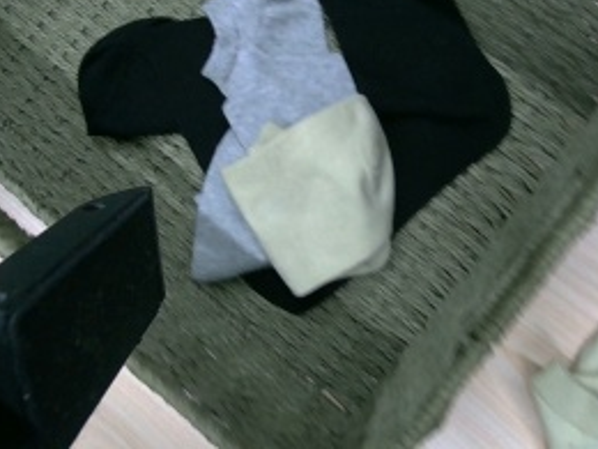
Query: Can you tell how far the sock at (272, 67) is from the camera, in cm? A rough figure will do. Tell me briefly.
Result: Somewhere near 28cm.
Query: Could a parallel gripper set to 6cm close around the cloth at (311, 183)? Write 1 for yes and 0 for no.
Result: 0
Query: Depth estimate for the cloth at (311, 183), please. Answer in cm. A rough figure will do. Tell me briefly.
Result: 26cm or so.
